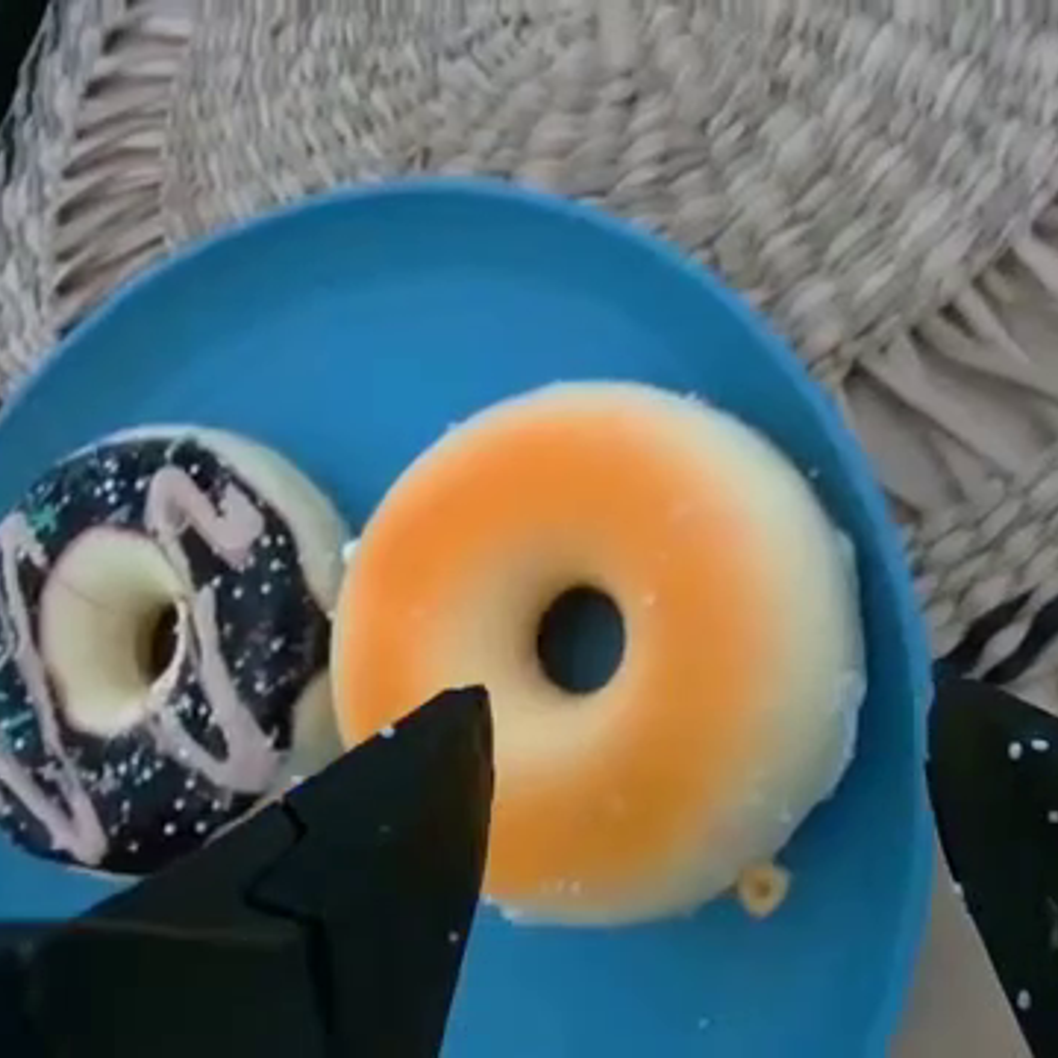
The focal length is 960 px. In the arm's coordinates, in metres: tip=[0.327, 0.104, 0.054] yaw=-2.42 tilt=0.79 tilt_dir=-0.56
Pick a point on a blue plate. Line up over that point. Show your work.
Blue plate: at (404, 295)
Spot straight below the gripper: (729, 733)
Offset right in the image ≈ -0.061 m
Offset up in the image ≈ 0.090 m
Image right, in the arm's axes = (cos(yaw), sin(yaw)) = (cos(-2.42), sin(-2.42)) = (-0.751, -0.661)
Image up, in the arm's axes = (-sin(yaw), cos(yaw)) = (0.661, -0.751)
Move = offset right × image right + offset up × image up = -0.061 × (-0.751, -0.661) + 0.090 × (0.661, -0.751) = (0.105, -0.027) m
New position = tip + move = (0.327, 0.104) + (0.105, -0.027) = (0.432, 0.077) m
Length of the move = √(0.105² + (-0.027)²) = 0.108 m
Already lined up (within 0.02 m)? 0.108 ≥ 0.02, so no
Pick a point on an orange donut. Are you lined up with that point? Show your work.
Orange donut: at (595, 648)
Spot straight below the gripper: (729, 733)
Offset right in the image ≈ -0.022 m
Offset up in the image ≈ 0.017 m
Image right, in the arm's axes = (cos(yaw), sin(yaw)) = (cos(-2.42), sin(-2.42)) = (-0.751, -0.661)
Image up, in the arm's axes = (-sin(yaw), cos(yaw)) = (0.661, -0.751)
Move = offset right × image right + offset up × image up = -0.022 × (-0.751, -0.661) + 0.017 × (0.661, -0.751) = (0.028, 0.002) m
New position = tip + move = (0.327, 0.104) + (0.028, 0.002) = (0.355, 0.106) m
Length of the move = √(0.028² + 0.002²) = 0.028 m
Lined up (within 0.02 m)? 0.028 ≥ 0.02, so no
